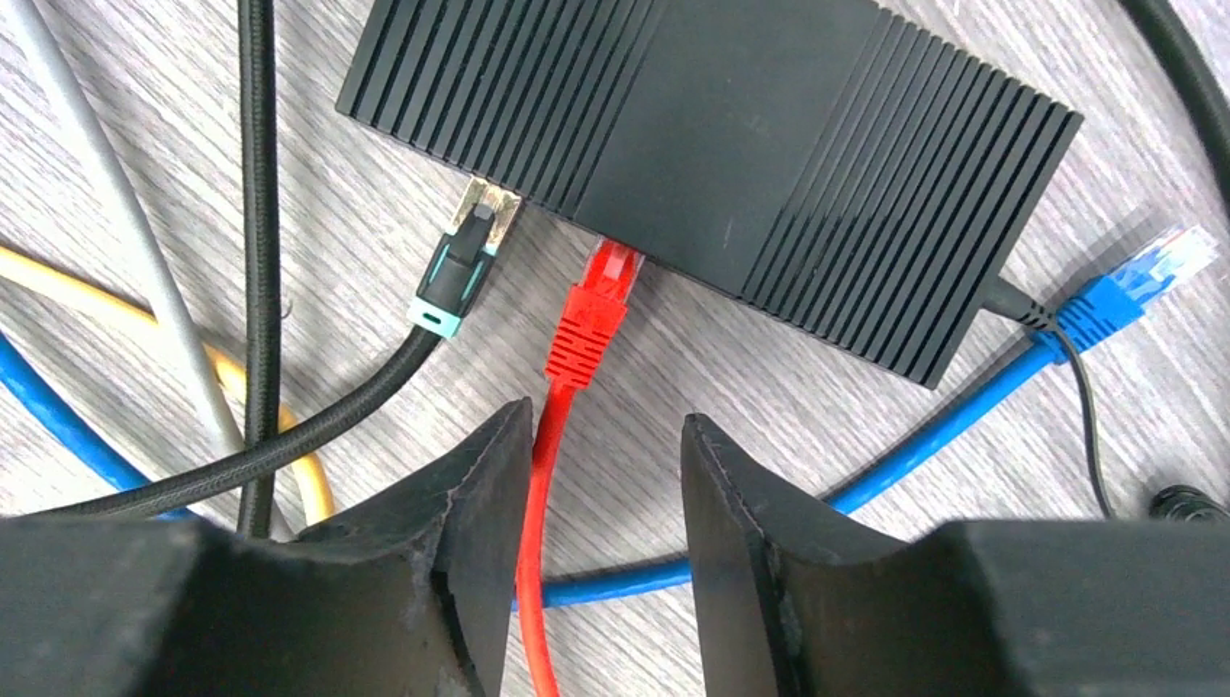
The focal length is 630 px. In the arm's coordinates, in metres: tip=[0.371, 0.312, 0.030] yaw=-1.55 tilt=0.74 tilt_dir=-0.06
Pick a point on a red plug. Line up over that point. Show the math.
Red plug: pixel (595, 311)
Where the gripper would land: (602, 407)
Gap right in the picture ≈ -0.002 m
Gap up in the picture ≈ 0.026 m
Picture right, in the arm's axes = (cos(yaw), sin(yaw)) = (cos(-1.55), sin(-1.55)) = (0.021, -1.000)
Picture up, in the arm's axes = (-sin(yaw), cos(yaw)) = (1.000, 0.021)
Move = gap right × picture right + gap up × picture up = -0.002 × (0.021, -1.000) + 0.026 × (1.000, 0.021) = (0.026, 0.003) m
New position = tip + move = (0.371, 0.312) + (0.026, 0.003) = (0.397, 0.315) m
Distance to move = √(0.026² + 0.003²) = 0.026 m
Lined up to begin with (within 0.02 m)? 0.026 ≥ 0.02, so no
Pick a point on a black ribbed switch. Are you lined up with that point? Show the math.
Black ribbed switch: pixel (711, 145)
Where the gripper would land: (602, 407)
Gap right in the picture ≈ 0.021 m
Gap up in the picture ≈ 0.061 m
Picture right, in the arm's axes = (cos(yaw), sin(yaw)) = (cos(-1.55), sin(-1.55)) = (0.021, -1.000)
Picture up, in the arm's axes = (-sin(yaw), cos(yaw)) = (1.000, 0.021)
Move = gap right × picture right + gap up × picture up = 0.021 × (0.021, -1.000) + 0.061 × (1.000, 0.021) = (0.061, -0.020) m
New position = tip + move = (0.371, 0.312) + (0.061, -0.020) = (0.432, 0.292) m
Distance to move = √(0.061² + (-0.020)²) = 0.064 m
Lined up (within 0.02 m)? 0.064 ≥ 0.02, so no
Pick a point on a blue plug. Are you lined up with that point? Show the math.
Blue plug: pixel (1146, 278)
Where the gripper would land: (602, 407)
Gap right in the picture ≈ 0.142 m
Gap up in the picture ≈ 0.034 m
Picture right, in the arm's axes = (cos(yaw), sin(yaw)) = (cos(-1.55), sin(-1.55)) = (0.021, -1.000)
Picture up, in the arm's axes = (-sin(yaw), cos(yaw)) = (1.000, 0.021)
Move = gap right × picture right + gap up × picture up = 0.142 × (0.021, -1.000) + 0.034 × (1.000, 0.021) = (0.037, -0.141) m
New position = tip + move = (0.371, 0.312) + (0.037, -0.141) = (0.408, 0.171) m
Distance to move = √(0.037² + (-0.141)²) = 0.146 m
Lined up (within 0.02 m)? 0.146 ≥ 0.02, so no
